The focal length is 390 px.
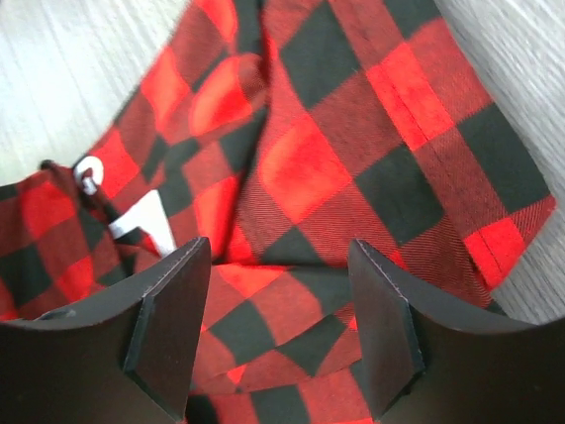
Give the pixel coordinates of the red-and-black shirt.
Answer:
(342,133)

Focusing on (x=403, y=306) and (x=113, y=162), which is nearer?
(x=403, y=306)

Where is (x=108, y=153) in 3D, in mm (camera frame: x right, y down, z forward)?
(-128, -43, 283)

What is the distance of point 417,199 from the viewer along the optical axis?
17.0 centimetres

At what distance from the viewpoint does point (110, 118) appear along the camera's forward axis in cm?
30.4

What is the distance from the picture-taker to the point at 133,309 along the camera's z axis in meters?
0.079

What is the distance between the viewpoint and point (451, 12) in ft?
0.541

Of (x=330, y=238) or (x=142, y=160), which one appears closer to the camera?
(x=330, y=238)

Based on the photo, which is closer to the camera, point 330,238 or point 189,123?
point 330,238

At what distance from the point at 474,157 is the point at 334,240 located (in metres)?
0.072

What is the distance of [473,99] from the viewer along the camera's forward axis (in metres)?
0.152

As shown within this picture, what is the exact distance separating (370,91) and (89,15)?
0.852 ft

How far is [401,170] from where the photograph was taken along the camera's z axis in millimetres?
172

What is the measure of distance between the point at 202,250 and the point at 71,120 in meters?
0.269

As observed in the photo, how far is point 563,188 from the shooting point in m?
0.150

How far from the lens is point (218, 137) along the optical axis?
0.216m

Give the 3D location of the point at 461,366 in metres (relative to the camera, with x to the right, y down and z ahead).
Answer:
(0.026, 0.022, 0.056)

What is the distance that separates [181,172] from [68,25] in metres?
0.204
